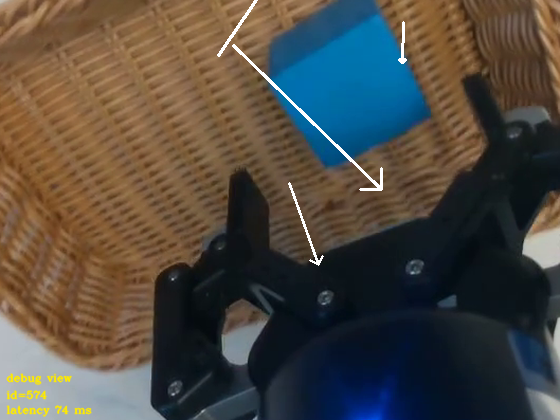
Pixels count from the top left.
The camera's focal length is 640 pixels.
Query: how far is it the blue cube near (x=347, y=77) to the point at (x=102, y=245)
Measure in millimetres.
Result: Somewhere around 188 mm.
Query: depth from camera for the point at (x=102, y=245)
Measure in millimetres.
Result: Maybe 370 mm.
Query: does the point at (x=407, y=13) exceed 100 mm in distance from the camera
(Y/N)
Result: Y
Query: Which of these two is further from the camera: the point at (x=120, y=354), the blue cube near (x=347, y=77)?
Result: The more distant is the point at (x=120, y=354).
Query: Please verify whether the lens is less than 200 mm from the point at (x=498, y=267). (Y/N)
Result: Y
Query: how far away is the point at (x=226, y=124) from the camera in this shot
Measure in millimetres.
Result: I'd say 327 mm.
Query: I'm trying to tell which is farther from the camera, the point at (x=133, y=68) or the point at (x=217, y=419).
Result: The point at (x=133, y=68), by depth.
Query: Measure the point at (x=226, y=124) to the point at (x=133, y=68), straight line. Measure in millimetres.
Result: About 52 mm.
